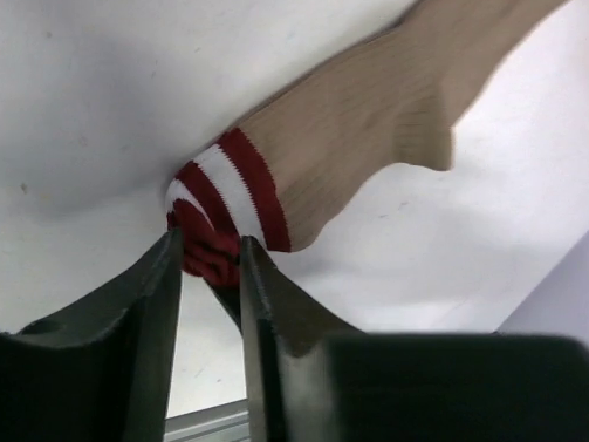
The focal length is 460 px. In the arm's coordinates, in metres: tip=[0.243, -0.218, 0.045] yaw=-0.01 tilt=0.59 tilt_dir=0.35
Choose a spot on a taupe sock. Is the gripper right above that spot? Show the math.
Taupe sock: pixel (379, 104)
Where the gripper would land: (158, 177)
Offset right in the picture ~ 0.110 m
Offset up in the picture ~ 0.004 m
Picture right, in the arm's axes = (cos(yaw), sin(yaw)) = (cos(-0.01), sin(-0.01)) = (1.000, -0.010)
Picture up, in the arm's axes = (-sin(yaw), cos(yaw)) = (0.010, 1.000)
Move = offset right * picture right + offset up * picture up = 0.110 * (1.000, -0.010) + 0.004 * (0.010, 1.000) = (0.110, 0.003) m
Target = tip + move = (0.243, -0.218) + (0.110, 0.003) = (0.353, -0.215) m
Distance to move = sqrt(0.110**2 + 0.003**2) = 0.110 m
Lined up (within 0.02 m)? 0.110 >= 0.02, so no
